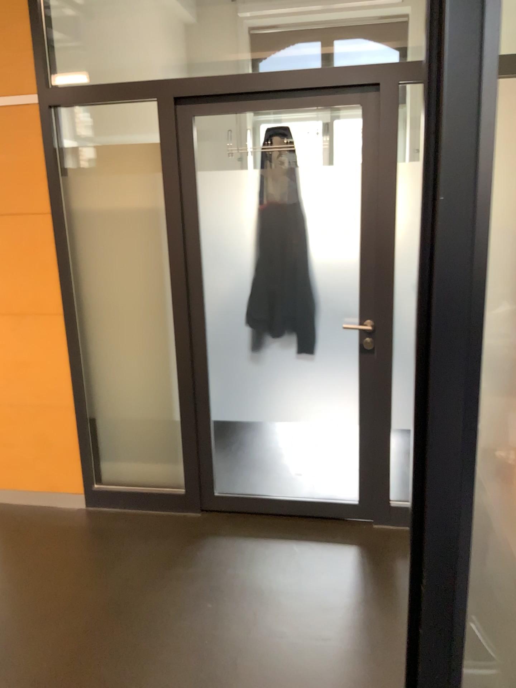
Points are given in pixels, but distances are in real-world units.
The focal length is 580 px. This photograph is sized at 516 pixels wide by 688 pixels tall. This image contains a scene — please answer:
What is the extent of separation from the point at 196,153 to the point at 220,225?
0.35m

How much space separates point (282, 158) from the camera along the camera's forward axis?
2.67 m

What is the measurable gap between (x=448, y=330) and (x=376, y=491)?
2.29m

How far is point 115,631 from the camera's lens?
7.31ft

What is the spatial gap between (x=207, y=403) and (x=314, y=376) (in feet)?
1.84

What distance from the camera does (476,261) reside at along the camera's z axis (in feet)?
2.40

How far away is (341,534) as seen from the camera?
9.23 feet

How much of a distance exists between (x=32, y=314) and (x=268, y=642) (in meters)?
1.91

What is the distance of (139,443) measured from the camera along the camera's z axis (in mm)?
3191

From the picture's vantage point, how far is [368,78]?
240 centimetres

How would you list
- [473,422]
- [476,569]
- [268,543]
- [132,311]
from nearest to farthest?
[473,422] < [476,569] < [268,543] < [132,311]

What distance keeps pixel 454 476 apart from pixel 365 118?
2.02 meters

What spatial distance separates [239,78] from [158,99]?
0.38 meters

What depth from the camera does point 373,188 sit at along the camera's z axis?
8.30 ft

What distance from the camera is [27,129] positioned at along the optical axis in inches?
109

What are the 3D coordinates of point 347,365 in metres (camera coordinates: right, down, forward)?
(0.43, 0.14, 2.77)

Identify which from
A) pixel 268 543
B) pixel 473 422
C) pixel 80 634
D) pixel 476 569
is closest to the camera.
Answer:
pixel 473 422

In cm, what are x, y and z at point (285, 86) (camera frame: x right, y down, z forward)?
(12, -108, 249)

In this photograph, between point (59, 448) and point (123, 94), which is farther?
point (59, 448)

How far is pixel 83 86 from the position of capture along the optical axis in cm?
272

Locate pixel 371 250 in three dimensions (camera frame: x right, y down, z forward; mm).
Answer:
(516, -391, 2611)

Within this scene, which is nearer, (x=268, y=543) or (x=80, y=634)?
(x=80, y=634)
